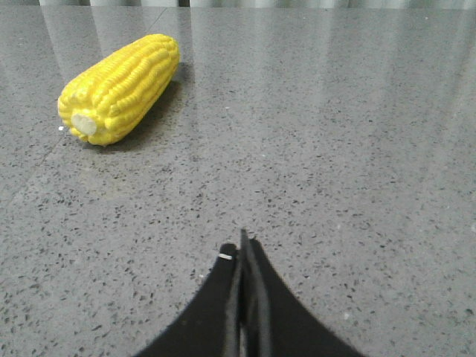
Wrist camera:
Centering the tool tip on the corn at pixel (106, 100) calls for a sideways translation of 8.6 centimeters to the left.
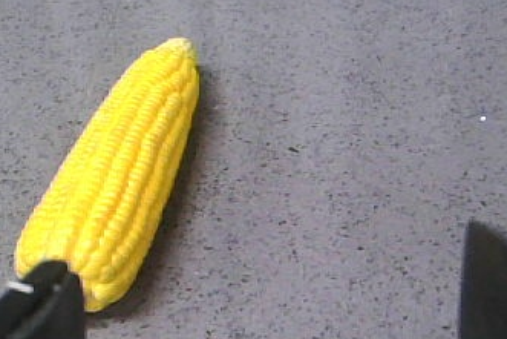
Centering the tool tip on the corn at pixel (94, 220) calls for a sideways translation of 7.1 centimeters to the left.
